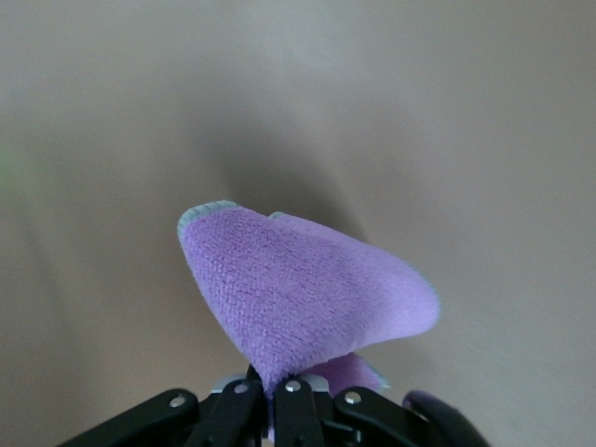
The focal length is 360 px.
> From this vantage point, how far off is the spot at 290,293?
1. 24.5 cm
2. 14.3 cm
2.
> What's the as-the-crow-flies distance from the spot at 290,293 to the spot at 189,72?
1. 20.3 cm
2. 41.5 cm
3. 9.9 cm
2.
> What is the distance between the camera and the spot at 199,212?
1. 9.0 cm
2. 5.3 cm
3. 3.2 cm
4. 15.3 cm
4.
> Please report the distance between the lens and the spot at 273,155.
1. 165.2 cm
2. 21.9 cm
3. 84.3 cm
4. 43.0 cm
4.
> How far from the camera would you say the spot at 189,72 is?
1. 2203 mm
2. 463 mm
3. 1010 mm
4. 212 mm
2.
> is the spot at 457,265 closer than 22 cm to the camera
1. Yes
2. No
2.
